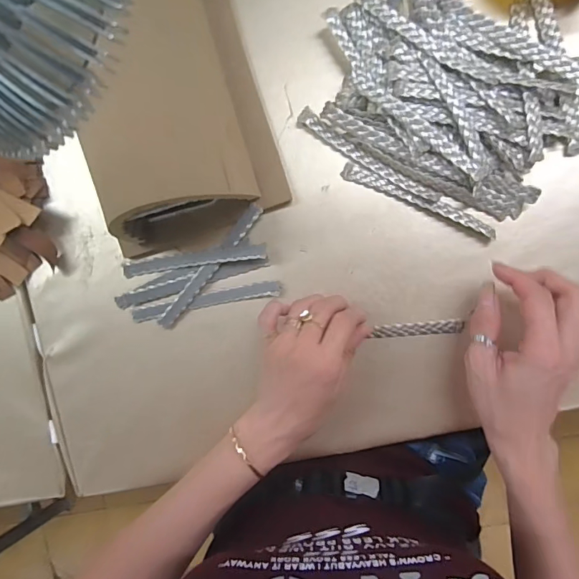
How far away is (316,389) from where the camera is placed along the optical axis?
0.321m

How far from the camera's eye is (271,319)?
338mm

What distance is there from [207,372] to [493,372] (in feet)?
0.814

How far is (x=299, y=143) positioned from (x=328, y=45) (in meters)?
0.084

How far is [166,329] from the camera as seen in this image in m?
0.395

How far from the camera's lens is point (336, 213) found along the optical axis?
0.370 metres

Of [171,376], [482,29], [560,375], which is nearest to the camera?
[560,375]

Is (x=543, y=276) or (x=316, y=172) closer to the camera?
(x=543, y=276)

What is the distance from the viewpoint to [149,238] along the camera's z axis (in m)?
0.376

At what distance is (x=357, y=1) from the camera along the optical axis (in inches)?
13.79

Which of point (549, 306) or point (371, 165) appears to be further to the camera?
point (371, 165)

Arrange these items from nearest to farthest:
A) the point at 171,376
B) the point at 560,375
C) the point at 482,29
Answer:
the point at 560,375
the point at 482,29
the point at 171,376

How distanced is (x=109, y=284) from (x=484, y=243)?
33.2 cm

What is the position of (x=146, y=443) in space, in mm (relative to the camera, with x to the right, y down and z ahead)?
(-138, 149, 413)

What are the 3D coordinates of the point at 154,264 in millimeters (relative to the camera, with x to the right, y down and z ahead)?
(-121, -23, 382)

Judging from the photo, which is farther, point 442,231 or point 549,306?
point 442,231

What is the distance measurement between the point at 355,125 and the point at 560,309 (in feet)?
0.680

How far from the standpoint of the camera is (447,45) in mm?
336

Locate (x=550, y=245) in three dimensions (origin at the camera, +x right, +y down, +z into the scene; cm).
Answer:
(21.7, -3.7, 35.6)

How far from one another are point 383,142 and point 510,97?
0.104 metres

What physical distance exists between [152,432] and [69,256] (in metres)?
0.183

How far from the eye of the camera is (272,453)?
0.340 meters

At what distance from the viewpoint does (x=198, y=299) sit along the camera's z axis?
0.383 metres
